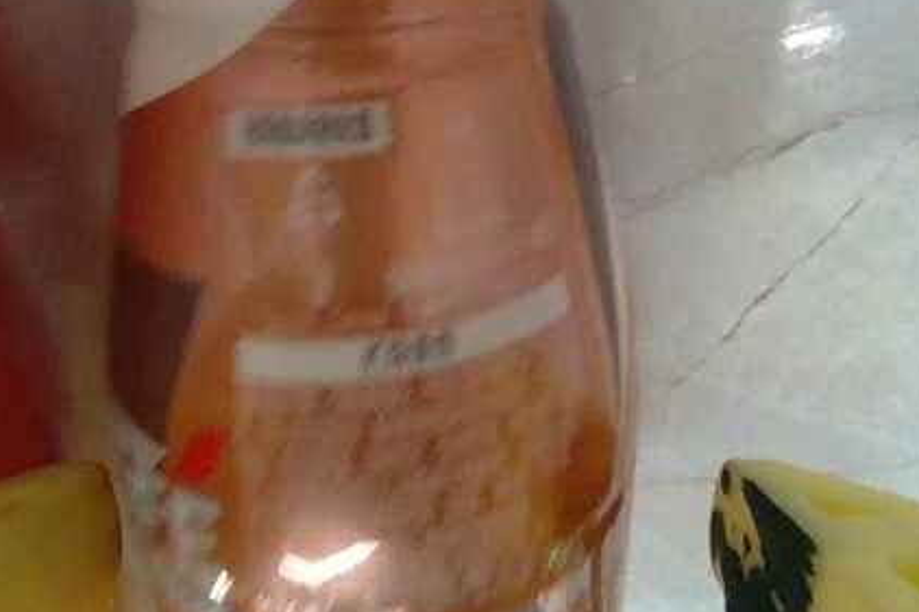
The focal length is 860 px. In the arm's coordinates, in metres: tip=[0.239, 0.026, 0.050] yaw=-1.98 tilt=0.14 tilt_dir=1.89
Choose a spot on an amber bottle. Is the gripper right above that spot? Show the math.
Amber bottle: at (366, 377)
Spot straight below the gripper: (413, 506)
Error right in the image: about -0.002 m
Error up in the image: about 0.031 m
Image right, in the arm's axes = (cos(yaw), sin(yaw)) = (cos(-1.98), sin(-1.98)) = (-0.398, -0.917)
Image up, in the arm's axes = (-sin(yaw), cos(yaw)) = (0.917, -0.398)
Move = error right * image right + error up * image up = -0.002 * (-0.398, -0.917) + 0.031 * (0.917, -0.398) = (0.029, -0.011) m
Target = tip + move = (0.239, 0.026) + (0.029, -0.011) = (0.268, 0.015) m
Length of the move = sqrt(0.029^2 + (-0.011)^2) = 0.031 m
Lined up (within 0.02 m)? 0.031 >= 0.02, so no
